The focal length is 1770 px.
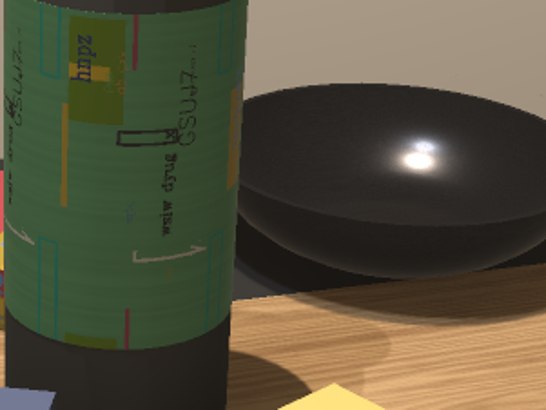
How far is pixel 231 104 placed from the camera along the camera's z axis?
54.6 centimetres

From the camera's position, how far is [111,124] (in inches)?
20.65

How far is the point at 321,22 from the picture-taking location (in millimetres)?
996

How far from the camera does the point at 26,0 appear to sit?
20.57 inches

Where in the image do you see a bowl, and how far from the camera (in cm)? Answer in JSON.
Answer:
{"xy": [405, 178], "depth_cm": 78.5}

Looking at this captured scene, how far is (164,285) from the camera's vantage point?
0.55 m

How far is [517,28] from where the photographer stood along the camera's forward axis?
1.01 meters

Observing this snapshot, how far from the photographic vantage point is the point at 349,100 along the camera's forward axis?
79.5 cm

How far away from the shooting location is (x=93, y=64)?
1.699ft
